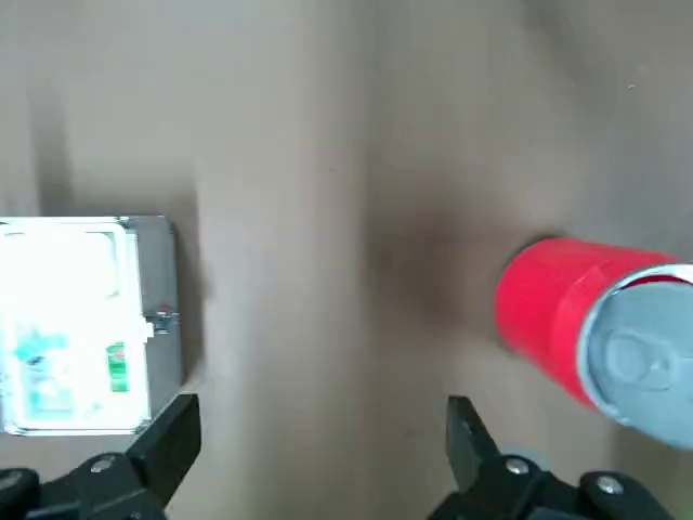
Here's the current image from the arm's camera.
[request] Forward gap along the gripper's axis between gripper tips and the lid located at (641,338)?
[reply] 9.0 in
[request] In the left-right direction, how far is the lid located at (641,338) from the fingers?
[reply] 10.8 in right
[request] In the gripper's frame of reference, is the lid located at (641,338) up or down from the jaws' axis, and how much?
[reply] 1.8 in down
